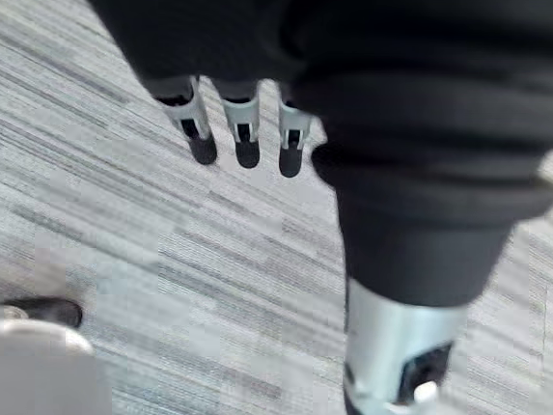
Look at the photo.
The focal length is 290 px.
As the crow flies, the grey striped carpet at pixel (x=167, y=257) to the surface at (x=469, y=384) is 63.0 centimeters.
A straight line from the surface at (x=69, y=227) to the surface at (x=408, y=409) would be 54.9 centimeters long.
Of the surface at (x=408, y=409) and the grey striped carpet at pixel (x=167, y=257), nearest the camera position is the surface at (x=408, y=409).
The surface at (x=124, y=222) is at a depth of 50.0 centimeters.
Depth-wise, the surface at (x=31, y=33) exceeds the surface at (x=69, y=227) by 7.9 centimeters.
From where the picture was taken, the surface at (x=273, y=272) is about 52.9 centimeters away.
Measured from the camera, the surface at (x=469, y=384) is 54.4 centimeters away.
